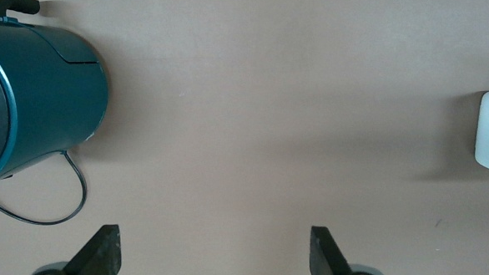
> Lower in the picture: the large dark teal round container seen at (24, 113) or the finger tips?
the finger tips
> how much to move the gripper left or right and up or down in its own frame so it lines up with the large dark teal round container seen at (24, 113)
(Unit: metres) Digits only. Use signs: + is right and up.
[-0.233, 0.057]
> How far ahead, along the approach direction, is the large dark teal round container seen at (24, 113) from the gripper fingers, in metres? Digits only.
0.211
